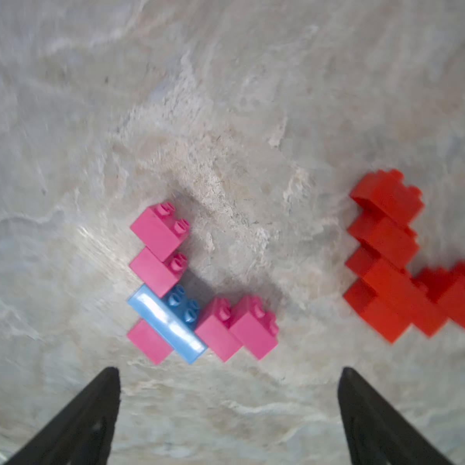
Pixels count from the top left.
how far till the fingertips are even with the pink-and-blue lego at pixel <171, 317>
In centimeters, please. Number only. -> 7.7
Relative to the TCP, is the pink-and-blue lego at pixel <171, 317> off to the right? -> no
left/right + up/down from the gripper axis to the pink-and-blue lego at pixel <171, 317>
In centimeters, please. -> 4.5 left, then 4.4 down
